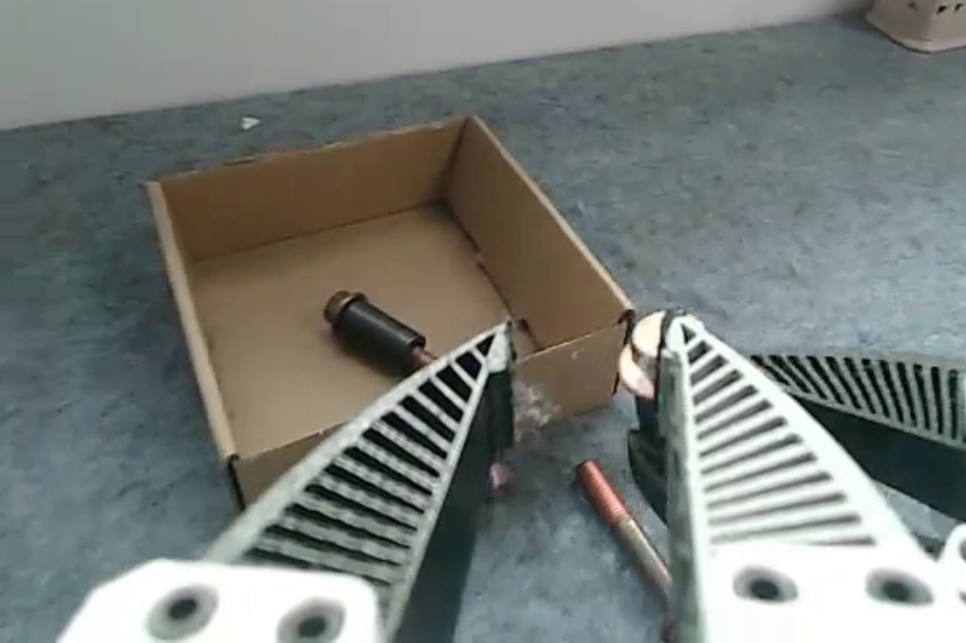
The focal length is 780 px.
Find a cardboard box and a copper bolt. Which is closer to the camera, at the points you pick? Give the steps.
Cardboard box: pixel (423, 218), depth ≈ 40.6 cm
Copper bolt: pixel (603, 496), depth ≈ 29.1 cm
Comparison: 29.1 < 40.6
Closer: copper bolt
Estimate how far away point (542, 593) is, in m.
0.267
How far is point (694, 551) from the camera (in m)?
0.078
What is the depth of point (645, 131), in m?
0.493
